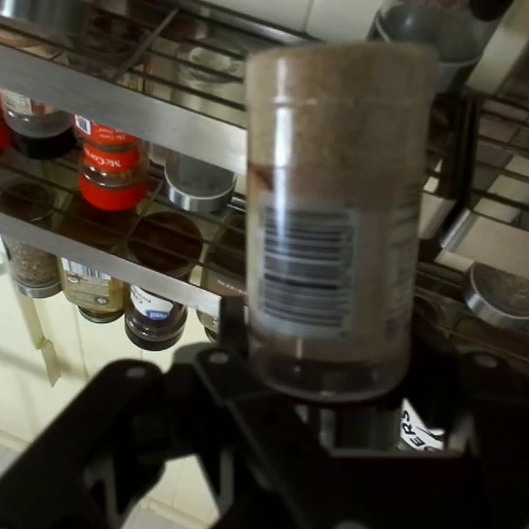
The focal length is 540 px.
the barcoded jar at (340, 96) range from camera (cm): 10.8
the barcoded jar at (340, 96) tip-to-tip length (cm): 8.1
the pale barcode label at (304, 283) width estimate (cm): 2.2
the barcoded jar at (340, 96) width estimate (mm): 39
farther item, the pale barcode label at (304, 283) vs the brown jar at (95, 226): brown jar
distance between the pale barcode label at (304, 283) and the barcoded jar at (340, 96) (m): 0.042
